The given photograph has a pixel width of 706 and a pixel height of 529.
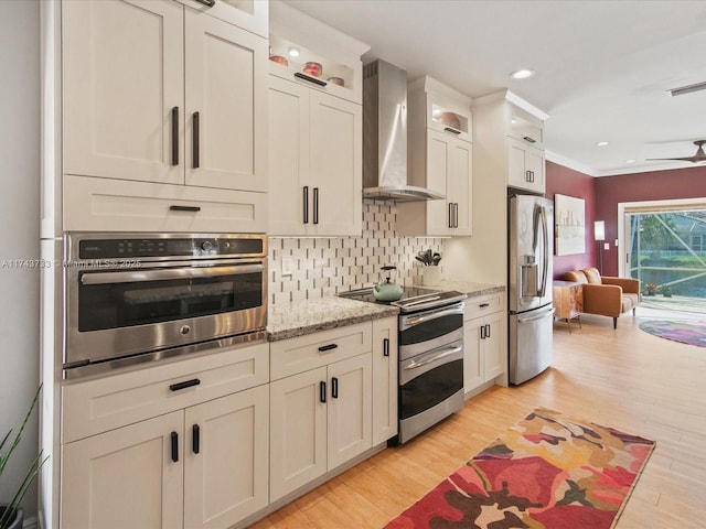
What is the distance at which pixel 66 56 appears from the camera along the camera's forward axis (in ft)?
4.11

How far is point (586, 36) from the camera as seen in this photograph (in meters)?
2.54

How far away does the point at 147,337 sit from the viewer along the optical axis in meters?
1.42

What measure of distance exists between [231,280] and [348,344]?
79 centimetres

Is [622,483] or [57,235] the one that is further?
[622,483]

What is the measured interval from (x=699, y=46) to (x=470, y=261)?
230 centimetres

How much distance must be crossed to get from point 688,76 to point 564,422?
10.3 feet

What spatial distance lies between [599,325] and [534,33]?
17.0ft

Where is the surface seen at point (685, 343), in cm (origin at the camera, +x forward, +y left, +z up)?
(497, -445, -105)

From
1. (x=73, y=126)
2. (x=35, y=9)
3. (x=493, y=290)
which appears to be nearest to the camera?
(x=73, y=126)

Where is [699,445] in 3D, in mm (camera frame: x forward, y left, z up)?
(2535, -2365, -1237)

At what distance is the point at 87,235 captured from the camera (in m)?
1.31

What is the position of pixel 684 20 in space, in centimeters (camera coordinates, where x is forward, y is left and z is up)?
(233, -208, 153)

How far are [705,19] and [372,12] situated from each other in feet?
6.82

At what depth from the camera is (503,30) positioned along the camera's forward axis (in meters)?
2.46

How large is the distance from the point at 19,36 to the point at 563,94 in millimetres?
4031

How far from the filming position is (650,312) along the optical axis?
707 centimetres

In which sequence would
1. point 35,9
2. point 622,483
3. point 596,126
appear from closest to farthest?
point 35,9 < point 622,483 < point 596,126

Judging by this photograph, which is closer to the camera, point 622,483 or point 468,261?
point 622,483

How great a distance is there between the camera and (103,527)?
1.34 meters

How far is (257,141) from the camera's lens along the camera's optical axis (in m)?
1.74

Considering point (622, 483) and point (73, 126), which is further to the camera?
point (622, 483)

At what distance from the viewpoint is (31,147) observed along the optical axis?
1.63 metres
